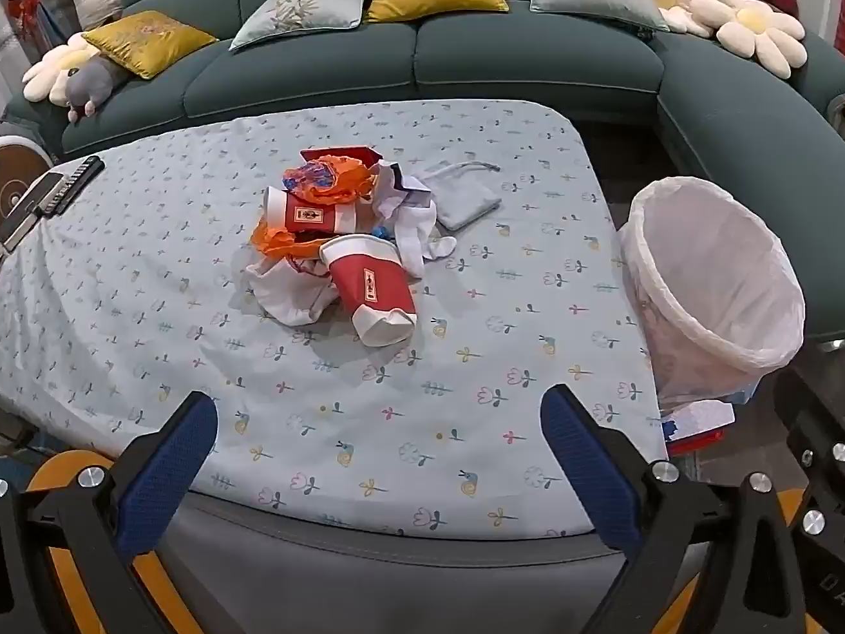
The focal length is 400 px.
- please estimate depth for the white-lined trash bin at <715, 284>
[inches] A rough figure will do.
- I'd say 16 in.
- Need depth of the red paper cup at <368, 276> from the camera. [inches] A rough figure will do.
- Its depth is about 13 in.
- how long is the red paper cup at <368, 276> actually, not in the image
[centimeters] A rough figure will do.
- I'd guess 10 cm.
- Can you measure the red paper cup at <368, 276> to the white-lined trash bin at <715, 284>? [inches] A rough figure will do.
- Roughly 19 in.
